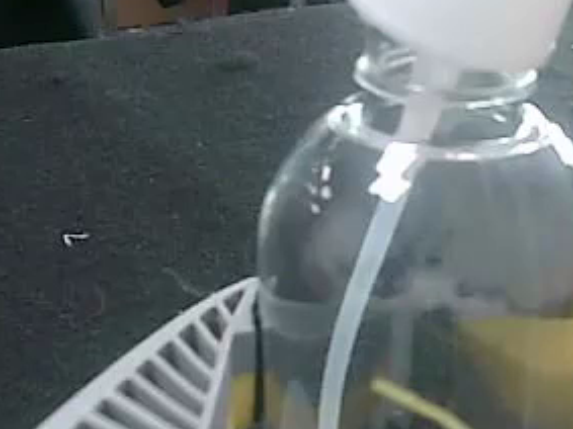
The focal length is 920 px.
Could you estimate how far the spot at pixel (x=197, y=164) is from the camera? Answer: 285 millimeters
What depth does the camera see the spot at pixel (x=320, y=31) at? Answer: 387 millimeters
Find the distance between the spot at pixel (x=197, y=164) and the spot at pixel (x=57, y=288). Answer: 70 millimeters
Work out how far the spot at pixel (x=278, y=43) is from the camera's viewpoint. Answer: 373 millimeters
what's the real distance the spot at pixel (x=25, y=138) to the spot at pixel (x=5, y=373) Answer: 107 millimeters
Work out how far the spot at pixel (x=320, y=31) is from the spot at pixel (x=65, y=173). Answer: 151 millimeters
